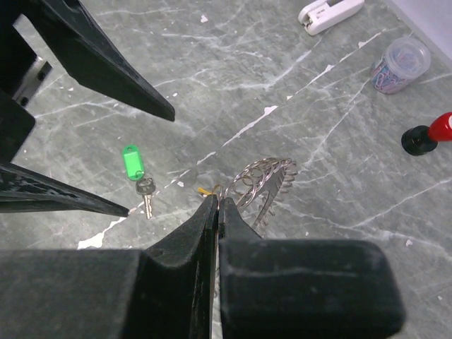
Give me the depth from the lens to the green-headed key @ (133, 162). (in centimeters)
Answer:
36.4 cm.
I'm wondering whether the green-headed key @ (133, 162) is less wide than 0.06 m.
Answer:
Yes.
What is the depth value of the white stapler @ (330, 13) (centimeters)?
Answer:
41.3 cm.
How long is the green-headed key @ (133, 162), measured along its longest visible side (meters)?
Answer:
0.049 m.
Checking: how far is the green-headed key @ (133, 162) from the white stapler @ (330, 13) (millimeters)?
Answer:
361 mm.
